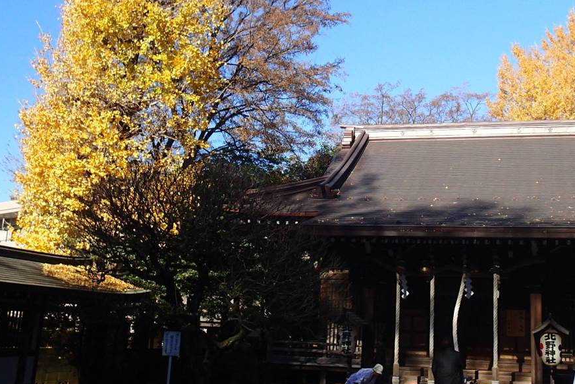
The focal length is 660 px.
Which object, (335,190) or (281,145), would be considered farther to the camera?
(281,145)

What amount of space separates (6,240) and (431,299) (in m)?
32.1

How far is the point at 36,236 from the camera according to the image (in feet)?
59.9

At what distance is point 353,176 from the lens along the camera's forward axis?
1794cm

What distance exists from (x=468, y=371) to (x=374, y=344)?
2223 millimetres

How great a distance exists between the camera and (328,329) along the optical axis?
47.5ft

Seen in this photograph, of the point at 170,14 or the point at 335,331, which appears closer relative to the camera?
the point at 335,331

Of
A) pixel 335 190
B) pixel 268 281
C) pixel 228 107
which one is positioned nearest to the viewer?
pixel 268 281

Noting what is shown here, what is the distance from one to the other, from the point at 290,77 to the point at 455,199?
27.9 feet

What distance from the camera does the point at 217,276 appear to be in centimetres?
1388

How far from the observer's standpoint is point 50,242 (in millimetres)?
18274

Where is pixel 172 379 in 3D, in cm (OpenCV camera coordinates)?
(-317, 523, 1913)

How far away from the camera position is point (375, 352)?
1525 cm

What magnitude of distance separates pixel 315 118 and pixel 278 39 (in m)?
2.92

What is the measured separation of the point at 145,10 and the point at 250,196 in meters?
7.49

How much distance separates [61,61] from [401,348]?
11.8 metres

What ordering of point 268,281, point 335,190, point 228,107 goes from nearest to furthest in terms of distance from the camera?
point 268,281 → point 335,190 → point 228,107

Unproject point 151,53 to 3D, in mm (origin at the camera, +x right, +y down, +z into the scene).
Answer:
(-3625, -3769, 18238)

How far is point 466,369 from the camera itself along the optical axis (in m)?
14.9

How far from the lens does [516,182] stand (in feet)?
52.0

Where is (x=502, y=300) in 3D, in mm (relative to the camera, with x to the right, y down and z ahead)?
(5024, 2534, 15039)

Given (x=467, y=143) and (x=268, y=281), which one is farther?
(x=467, y=143)

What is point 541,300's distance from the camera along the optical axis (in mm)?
13753
